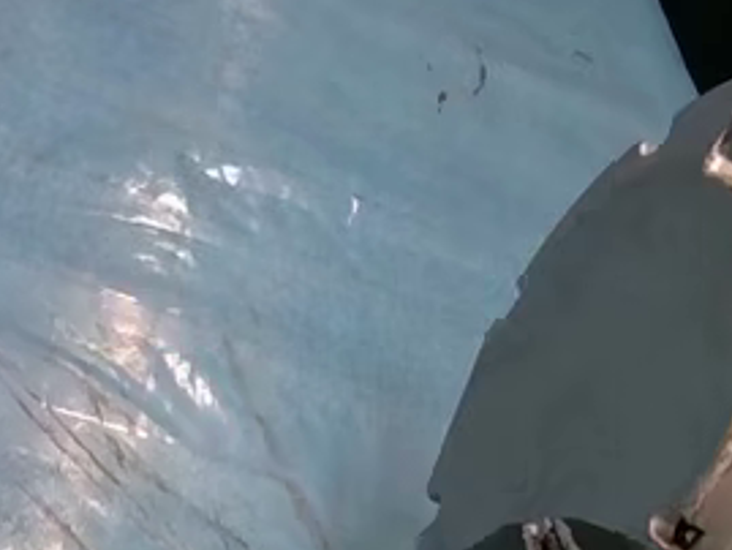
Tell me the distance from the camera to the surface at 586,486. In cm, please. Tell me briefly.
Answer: Estimated at 11.5 centimeters.
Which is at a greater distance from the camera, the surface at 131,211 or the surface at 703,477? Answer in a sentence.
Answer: It would be the surface at 131,211.
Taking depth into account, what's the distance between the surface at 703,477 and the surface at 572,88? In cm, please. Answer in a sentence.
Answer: It's about 30.2 centimeters.
